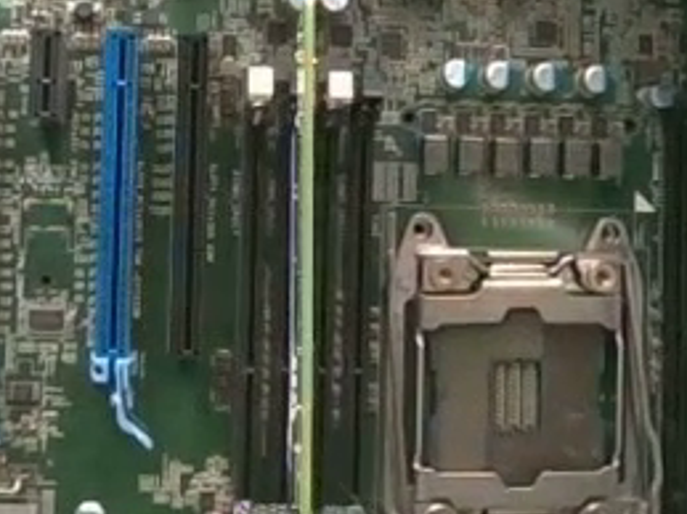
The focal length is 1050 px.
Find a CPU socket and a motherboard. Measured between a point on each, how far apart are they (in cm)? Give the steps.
CPU socket: at (515, 427), depth ≈ 30.0 cm
Motherboard: at (144, 218), depth ≈ 29.7 cm
Difference in the image plane ≈ 12.2 cm
Depth difference = 30.0 - 29.7 = 0.3 cm
Distance = sqrt(difference in the image plane^2 + depth difference^2) = sqrt(12.2^2 + 0.3^2) = 12.2 cm
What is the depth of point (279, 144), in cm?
29.7
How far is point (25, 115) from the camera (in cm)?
29.6
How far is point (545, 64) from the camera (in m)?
0.300
